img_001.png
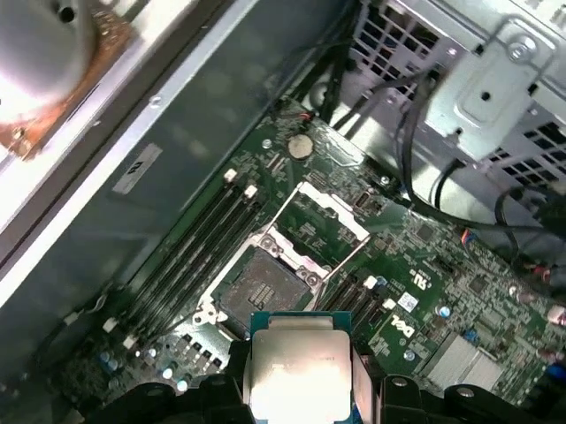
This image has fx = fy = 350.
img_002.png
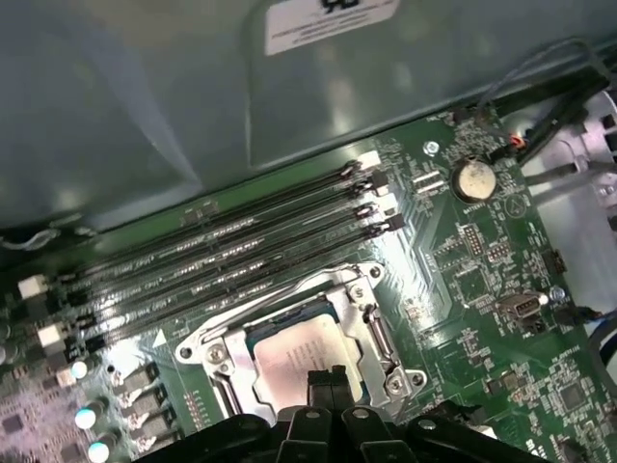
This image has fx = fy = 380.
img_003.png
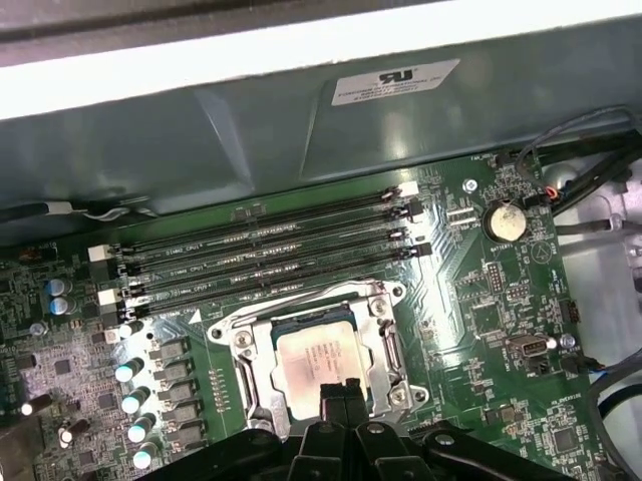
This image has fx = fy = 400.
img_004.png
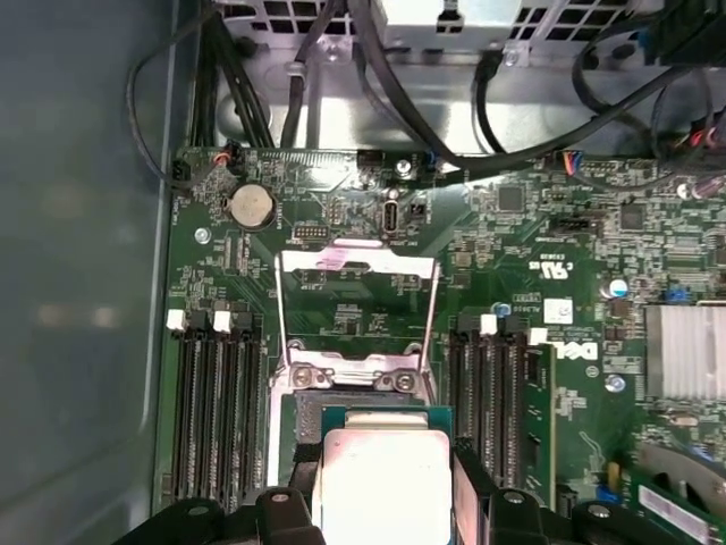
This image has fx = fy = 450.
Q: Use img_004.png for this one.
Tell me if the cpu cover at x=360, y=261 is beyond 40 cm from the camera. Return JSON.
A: {"value": false}
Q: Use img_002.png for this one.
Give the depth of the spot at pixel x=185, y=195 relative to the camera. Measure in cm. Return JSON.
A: {"value_cm": 17.1}
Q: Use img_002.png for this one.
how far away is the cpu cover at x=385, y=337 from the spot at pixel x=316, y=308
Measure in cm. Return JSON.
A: {"value_cm": 3.5}
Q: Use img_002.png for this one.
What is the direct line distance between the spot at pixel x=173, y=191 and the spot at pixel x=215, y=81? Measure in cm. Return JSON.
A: {"value_cm": 8.9}
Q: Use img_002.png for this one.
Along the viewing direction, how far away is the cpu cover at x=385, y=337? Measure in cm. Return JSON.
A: {"value_cm": 17.7}
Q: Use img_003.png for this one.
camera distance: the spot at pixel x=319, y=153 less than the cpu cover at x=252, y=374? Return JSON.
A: {"value": true}
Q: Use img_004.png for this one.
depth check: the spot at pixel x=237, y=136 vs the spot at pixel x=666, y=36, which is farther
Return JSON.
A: {"value": "spot at pixel x=237, y=136"}
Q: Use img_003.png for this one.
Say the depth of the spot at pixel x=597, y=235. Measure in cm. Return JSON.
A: {"value_cm": 23.8}
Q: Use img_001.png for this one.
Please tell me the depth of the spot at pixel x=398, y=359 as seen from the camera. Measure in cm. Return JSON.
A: {"value_cm": 27.6}
